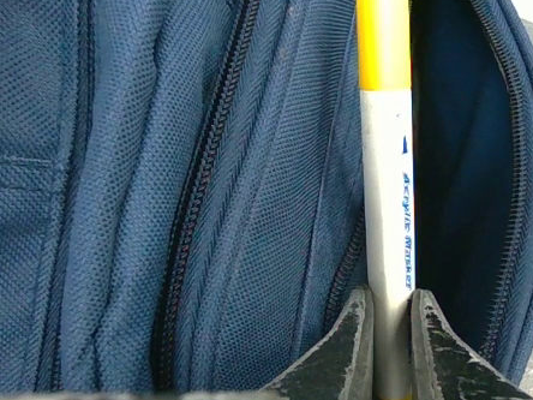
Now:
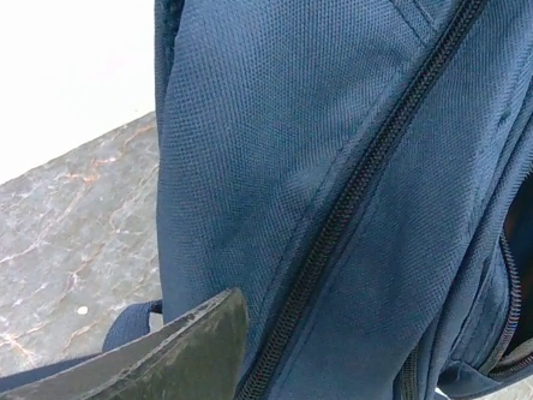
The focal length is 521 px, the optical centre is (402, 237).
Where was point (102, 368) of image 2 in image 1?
on the gripper
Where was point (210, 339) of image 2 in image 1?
on the gripper
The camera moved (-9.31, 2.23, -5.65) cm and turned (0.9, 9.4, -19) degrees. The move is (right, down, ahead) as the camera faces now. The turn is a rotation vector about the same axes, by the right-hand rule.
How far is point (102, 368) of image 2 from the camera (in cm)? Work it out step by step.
Match in image 1: it moves with the camera, so can't triangulate
Depth ≈ 9.0 cm
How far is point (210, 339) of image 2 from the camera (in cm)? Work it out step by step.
Match in image 1: it moves with the camera, so can't triangulate
Depth ≈ 11.9 cm
